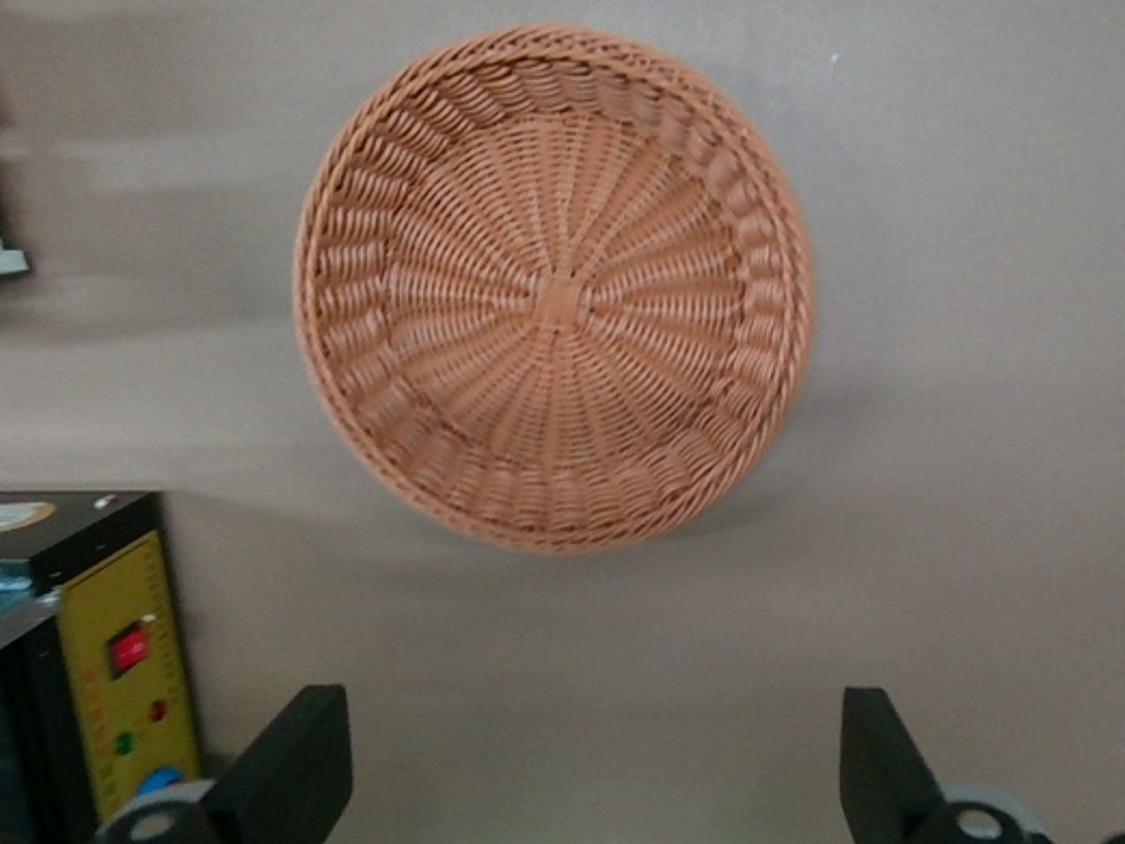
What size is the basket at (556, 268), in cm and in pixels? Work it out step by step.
Physical span ≈ 29.0 cm
Edge pixels: (471, 42), (637, 540)
Apparent span = √((637 - 471)² + (540 - 42)²) = 525 px
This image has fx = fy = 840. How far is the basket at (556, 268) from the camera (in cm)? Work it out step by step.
Depth = focal length · physical span / apparent span = 840 · 29.0 / 525 = 46.4 cm
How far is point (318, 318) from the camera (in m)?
0.481
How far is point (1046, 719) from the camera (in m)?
0.592
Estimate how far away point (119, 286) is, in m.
0.526
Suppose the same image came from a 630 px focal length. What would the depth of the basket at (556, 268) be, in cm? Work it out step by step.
Depth = focal length · physical span / apparent span = 630 · 29.0 / 525 = 34.8 cm
